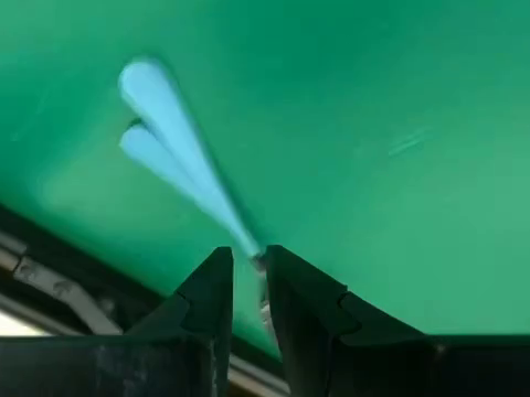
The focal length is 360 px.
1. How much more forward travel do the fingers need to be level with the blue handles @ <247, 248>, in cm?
7.1 cm forward.
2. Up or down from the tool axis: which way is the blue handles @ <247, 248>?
Down.
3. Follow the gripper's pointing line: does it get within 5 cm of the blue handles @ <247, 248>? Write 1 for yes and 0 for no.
1
